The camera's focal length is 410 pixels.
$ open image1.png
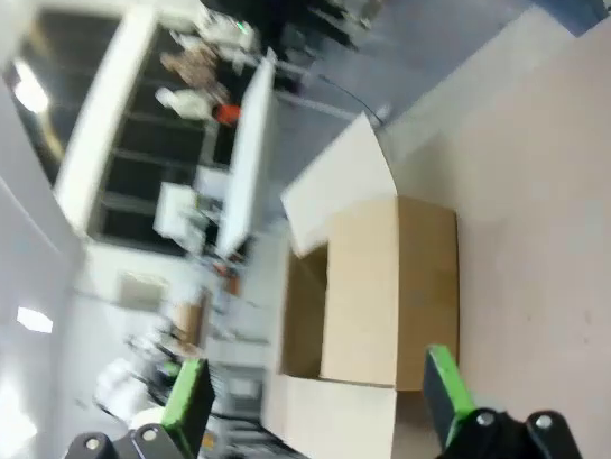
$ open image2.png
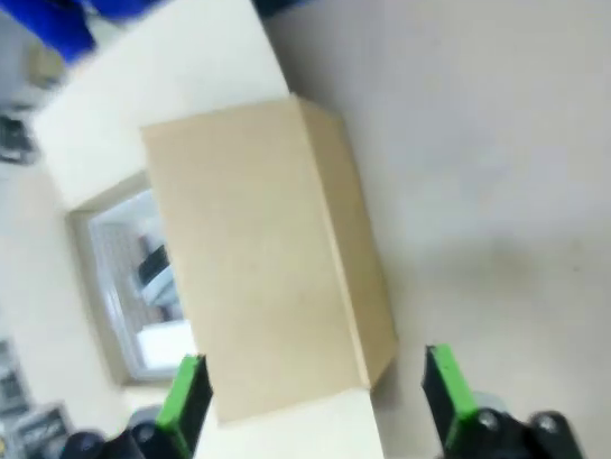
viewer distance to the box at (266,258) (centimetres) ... 32
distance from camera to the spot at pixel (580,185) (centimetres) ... 31
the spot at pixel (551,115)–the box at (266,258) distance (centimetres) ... 29
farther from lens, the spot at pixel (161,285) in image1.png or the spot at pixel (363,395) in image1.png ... spot at pixel (161,285) in image1.png
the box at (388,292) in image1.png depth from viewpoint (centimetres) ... 48
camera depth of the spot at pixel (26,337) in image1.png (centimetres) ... 321
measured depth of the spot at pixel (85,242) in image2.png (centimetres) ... 49
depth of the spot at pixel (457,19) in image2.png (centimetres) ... 34
